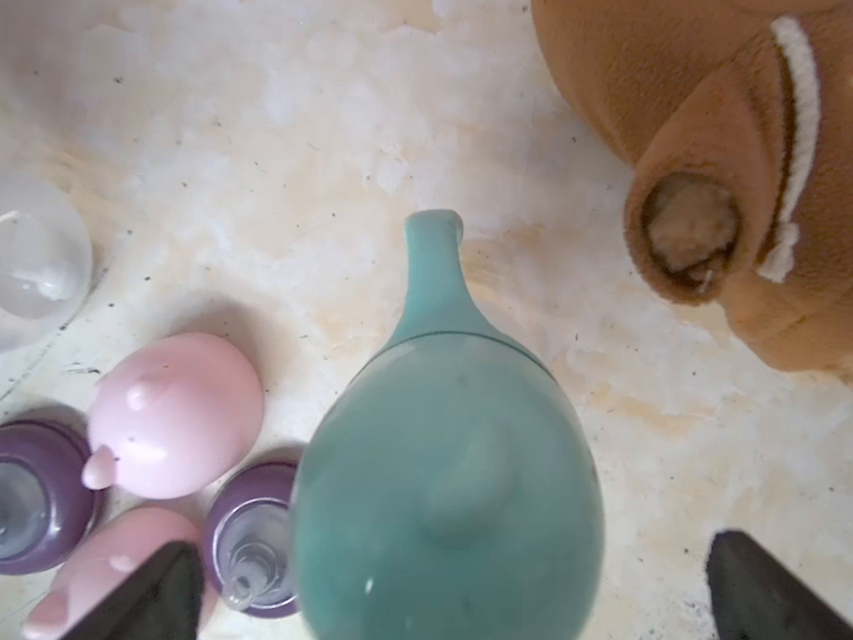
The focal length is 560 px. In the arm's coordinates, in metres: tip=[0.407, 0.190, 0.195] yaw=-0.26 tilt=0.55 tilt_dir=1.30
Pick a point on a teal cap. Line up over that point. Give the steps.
Teal cap: pixel (448, 538)
Where the gripper would land: (451, 587)
Gap right in the picture ~ 0.000 m
Gap up in the picture ~ 0.008 m
Picture right, in the arm's axes = (cos(yaw), sin(yaw)) = (cos(-0.26), sin(-0.26)) = (0.966, -0.257)
Picture up, in the arm's axes = (-sin(yaw), cos(yaw)) = (0.257, 0.966)
Move = gap right * picture right + gap up * picture up = 0.000 * (0.966, -0.257) + 0.008 * (0.257, 0.966) = (0.002, 0.008) m
New position = tip + move = (0.407, 0.190) + (0.002, 0.008) = (0.409, 0.198) m
Length of the move = sqrt(0.002**2 + 0.008**2) = 0.008 m
Lined up to begin with (within 0.02 m)? 0.008 < 0.02, so yes
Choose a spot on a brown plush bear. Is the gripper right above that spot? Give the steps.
Brown plush bear: pixel (766, 123)
Where the gripper would land: (451, 587)
Gap right in the picture ~ 0.101 m
Gap up in the picture ~ 0.101 m
Picture right, in the arm's axes = (cos(yaw), sin(yaw)) = (cos(-0.26), sin(-0.26)) = (0.966, -0.257)
Picture up, in the arm's axes = (-sin(yaw), cos(yaw)) = (0.257, 0.966)
Move = gap right * picture right + gap up * picture up = 0.101 * (0.966, -0.257) + 0.101 * (0.257, 0.966) = (0.124, 0.072) m
New position = tip + move = (0.407, 0.190) + (0.124, 0.072) = (0.531, 0.262) m
Length of the move = sqrt(0.124**2 + 0.072**2) = 0.143 m
Lined up (within 0.02 m)? 0.143 >= 0.02, so no
